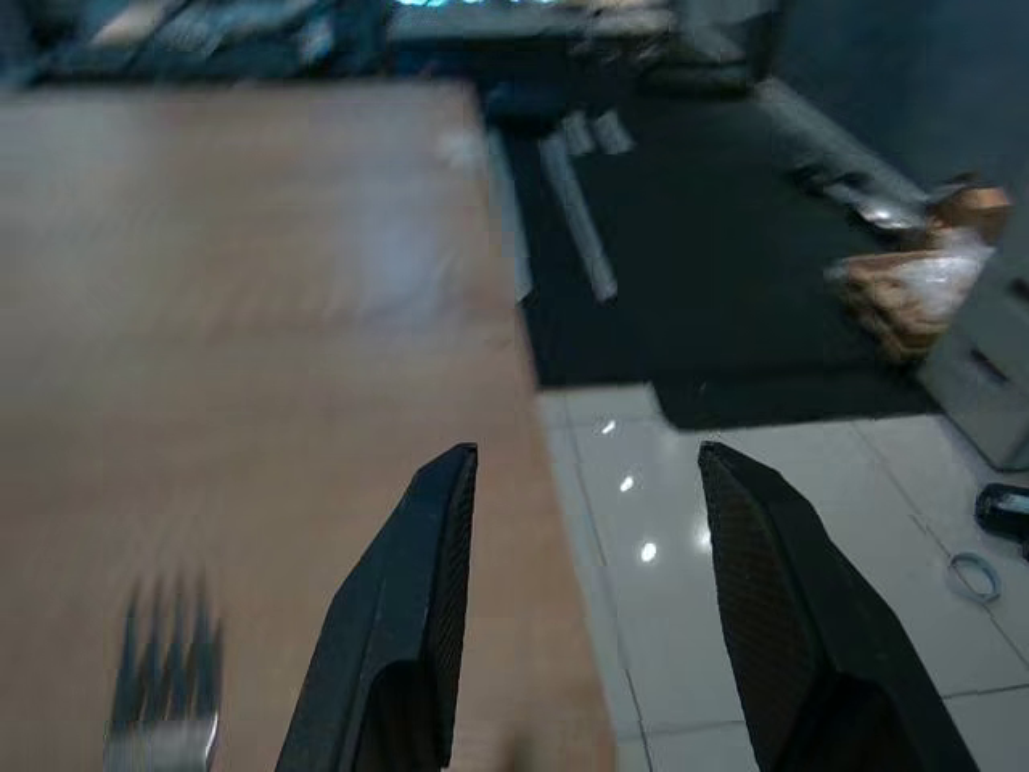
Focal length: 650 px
- Tell me the distance between the camera and the tines. Report lengths in centimetres.
= 14.9
- What does the tines measure across (centimetres)?
= 2.4
